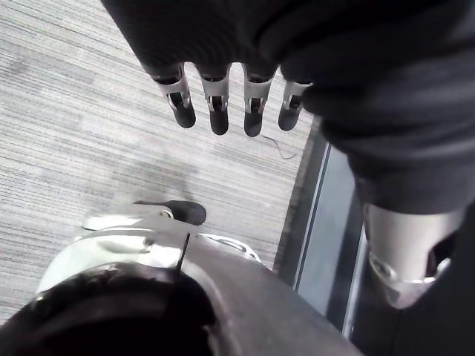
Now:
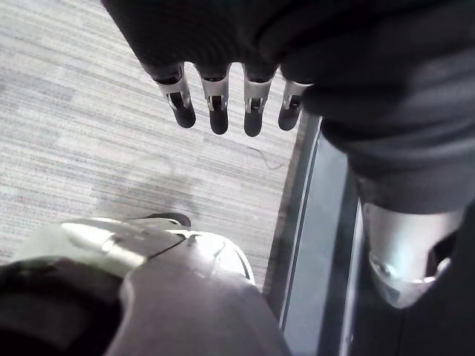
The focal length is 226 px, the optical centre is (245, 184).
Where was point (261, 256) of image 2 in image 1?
[271, 242]
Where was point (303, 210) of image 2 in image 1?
[316, 199]
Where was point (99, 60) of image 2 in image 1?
[120, 43]
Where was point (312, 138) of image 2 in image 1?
hidden
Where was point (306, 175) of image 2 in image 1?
[320, 166]
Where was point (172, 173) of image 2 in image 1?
[189, 159]
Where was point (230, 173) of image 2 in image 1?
[245, 161]
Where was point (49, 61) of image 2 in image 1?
[71, 42]
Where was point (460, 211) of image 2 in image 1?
on the gripper
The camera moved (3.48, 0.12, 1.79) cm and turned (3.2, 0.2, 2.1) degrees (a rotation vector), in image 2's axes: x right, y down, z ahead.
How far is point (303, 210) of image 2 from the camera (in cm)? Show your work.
Match in image 1: (316, 199)
Lens distortion: small
Without the rotation = (316, 199) rotated by (-3.2, -0.2, -2.1) degrees = (316, 209)
Disparity in x = 316 − 303 = 13 px
Pixels from centre = 316 − 245 = 71 px
Depth = (focal length × move right − pixels from centre × move ahead) ÷ disparity = (226 × 3.48 − 71 × 1.79) ÷ 13 = (786.48 − 127.09) ÷ 13 = 659.39 ÷ 13 = 50.7 cm
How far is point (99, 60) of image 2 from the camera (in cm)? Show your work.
Match in image 1: (120, 43)
Lens distortion: small
Without the rotation = (120, 43) rotated by (-3.2, -0.2, -2.1) degrees = (118, 64)
Disparity in x = 118 − 99 = 19 px
Pixels from centre = 118 − 245 = -127 px
Depth = (focal length × move right − pixels from centre × move ahead) ÷ disparity = (226 × 3.48 − (-127) × 1.79) ÷ 19 = (786.48 − (-227.33)) ÷ 19 = 1013.81 ÷ 19 = 53.4 cm
